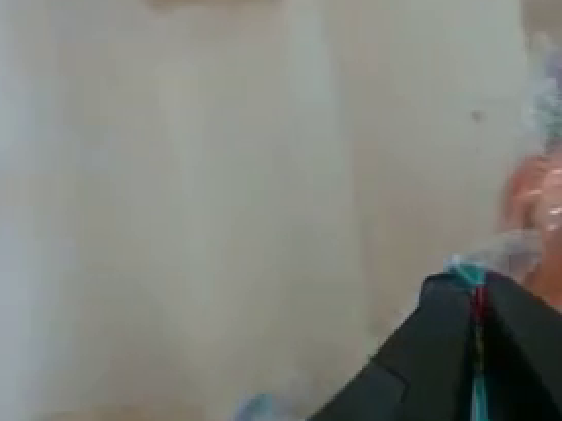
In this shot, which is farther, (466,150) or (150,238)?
(150,238)

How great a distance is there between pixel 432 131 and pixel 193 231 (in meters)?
0.062

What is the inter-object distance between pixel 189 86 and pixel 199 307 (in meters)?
0.053

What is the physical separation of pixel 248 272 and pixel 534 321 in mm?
90

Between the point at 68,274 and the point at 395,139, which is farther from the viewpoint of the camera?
the point at 68,274

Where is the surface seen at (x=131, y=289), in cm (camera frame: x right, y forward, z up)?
(-3.5, 17.0, -1.9)

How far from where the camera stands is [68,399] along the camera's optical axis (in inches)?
6.89

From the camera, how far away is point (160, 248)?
168mm

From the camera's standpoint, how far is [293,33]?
6.25 inches

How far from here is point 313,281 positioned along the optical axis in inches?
6.23

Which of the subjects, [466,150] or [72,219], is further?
[72,219]

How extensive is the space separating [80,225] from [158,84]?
3.9cm

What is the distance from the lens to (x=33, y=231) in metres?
0.177

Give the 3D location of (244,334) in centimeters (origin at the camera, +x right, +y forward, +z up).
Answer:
(-0.8, 16.3, -2.9)

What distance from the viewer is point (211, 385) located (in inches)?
6.51

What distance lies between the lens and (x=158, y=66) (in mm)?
168

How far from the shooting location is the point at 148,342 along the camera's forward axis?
169 millimetres

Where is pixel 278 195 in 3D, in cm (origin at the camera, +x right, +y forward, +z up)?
(0.0, 16.0, 0.4)

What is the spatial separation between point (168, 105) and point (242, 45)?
0.075 ft

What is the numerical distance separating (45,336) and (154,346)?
2.7 centimetres

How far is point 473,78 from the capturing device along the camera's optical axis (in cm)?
14.7
